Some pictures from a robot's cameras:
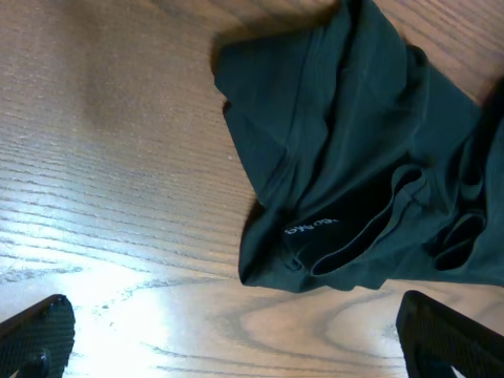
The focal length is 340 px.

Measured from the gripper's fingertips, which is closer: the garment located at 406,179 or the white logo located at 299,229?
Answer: white logo
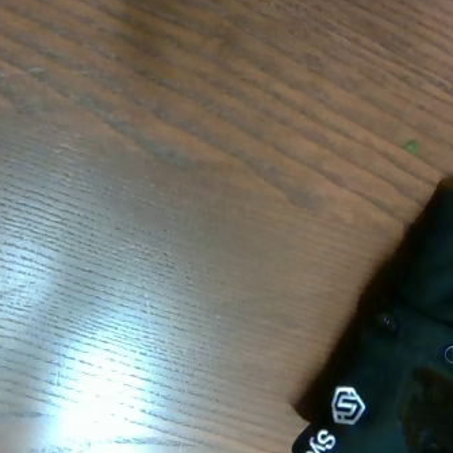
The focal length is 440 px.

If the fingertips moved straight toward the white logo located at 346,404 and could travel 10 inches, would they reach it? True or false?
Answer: True.
